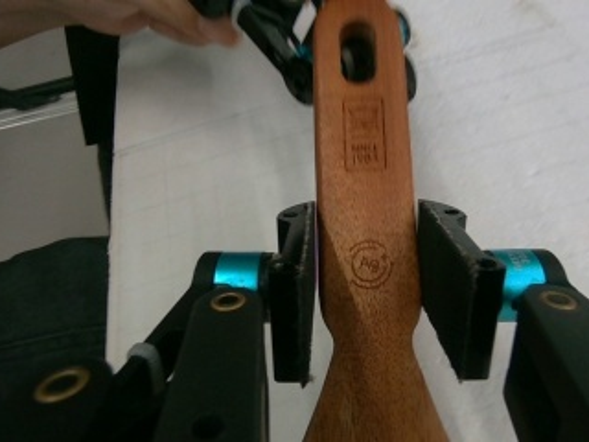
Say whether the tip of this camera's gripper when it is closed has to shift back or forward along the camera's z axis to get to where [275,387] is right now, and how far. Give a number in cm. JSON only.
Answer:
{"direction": "forward", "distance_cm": 2.9}

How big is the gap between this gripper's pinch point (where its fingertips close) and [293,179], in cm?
8.1

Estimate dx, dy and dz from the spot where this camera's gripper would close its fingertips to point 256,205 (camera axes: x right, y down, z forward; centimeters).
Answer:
(-3.4, -1.3, 7.1)

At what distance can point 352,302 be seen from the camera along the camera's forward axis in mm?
83

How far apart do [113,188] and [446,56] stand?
187 mm

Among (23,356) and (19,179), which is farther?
(19,179)

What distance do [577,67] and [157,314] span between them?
229 millimetres

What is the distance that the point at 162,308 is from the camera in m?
0.165

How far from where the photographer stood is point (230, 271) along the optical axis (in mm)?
74

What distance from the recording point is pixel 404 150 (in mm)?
96

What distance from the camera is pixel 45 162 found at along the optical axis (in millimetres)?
1221

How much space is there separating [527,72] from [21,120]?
1.542 metres

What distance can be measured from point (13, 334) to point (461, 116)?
0.875 ft

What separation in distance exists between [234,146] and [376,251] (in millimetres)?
134

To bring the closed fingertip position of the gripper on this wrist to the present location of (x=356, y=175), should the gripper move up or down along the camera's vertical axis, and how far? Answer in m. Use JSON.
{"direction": "up", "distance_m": 0.017}

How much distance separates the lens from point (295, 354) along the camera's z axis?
7.2 cm

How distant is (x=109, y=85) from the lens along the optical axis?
0.885 feet

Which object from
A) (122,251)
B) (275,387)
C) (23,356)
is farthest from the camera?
(23,356)

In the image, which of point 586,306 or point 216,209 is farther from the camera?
point 216,209

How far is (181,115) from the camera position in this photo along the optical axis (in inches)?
8.82

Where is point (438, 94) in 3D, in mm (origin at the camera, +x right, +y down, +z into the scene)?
(73, -64, 197)

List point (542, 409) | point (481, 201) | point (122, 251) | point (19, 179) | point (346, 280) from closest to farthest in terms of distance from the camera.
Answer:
point (542, 409), point (346, 280), point (481, 201), point (122, 251), point (19, 179)

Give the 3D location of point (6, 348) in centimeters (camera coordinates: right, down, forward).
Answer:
(-15.8, 7.1, 23.3)

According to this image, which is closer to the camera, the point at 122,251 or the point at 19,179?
the point at 122,251

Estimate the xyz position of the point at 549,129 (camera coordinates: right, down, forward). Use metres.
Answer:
(0.117, -0.042, 0.173)

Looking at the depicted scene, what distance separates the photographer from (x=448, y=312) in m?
0.073

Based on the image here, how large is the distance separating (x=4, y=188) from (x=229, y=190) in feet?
4.195
